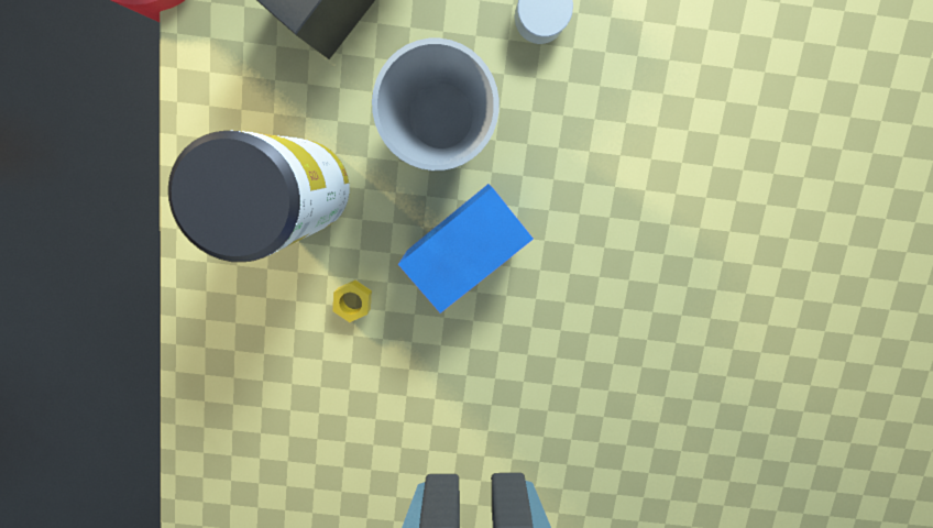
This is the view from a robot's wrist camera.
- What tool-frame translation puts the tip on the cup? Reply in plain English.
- Travel 25 millimeters left, 110 millimeters up and 274 millimeters forward.
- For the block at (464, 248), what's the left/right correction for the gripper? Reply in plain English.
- From here, 4 millimeters left.
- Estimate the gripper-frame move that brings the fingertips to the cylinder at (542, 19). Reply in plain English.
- 46 millimeters right, 161 millimeters up and 257 millimeters forward to get there.
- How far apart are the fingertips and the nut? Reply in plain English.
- The gap is 288 millimeters.
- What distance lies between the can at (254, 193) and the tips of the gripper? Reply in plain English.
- About 196 millimeters straight-line.
